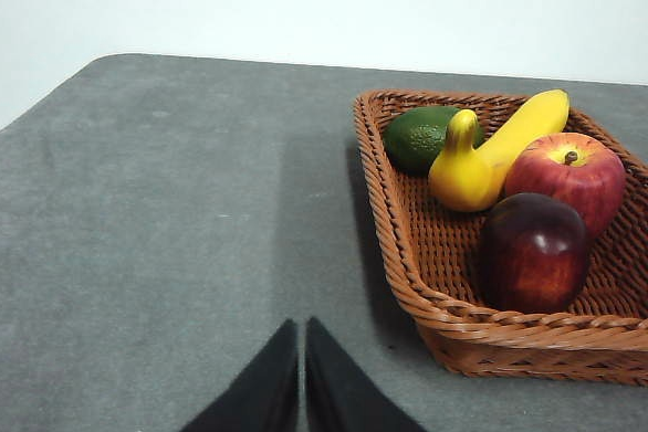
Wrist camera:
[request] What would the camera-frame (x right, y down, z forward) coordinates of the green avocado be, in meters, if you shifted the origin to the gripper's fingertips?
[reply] (0.092, -0.090, 0.271)
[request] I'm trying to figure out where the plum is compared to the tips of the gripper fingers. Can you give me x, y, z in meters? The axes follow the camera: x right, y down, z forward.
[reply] (0.116, -0.010, 0.132)
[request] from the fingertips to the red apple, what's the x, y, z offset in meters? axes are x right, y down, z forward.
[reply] (0.160, -0.052, 0.182)
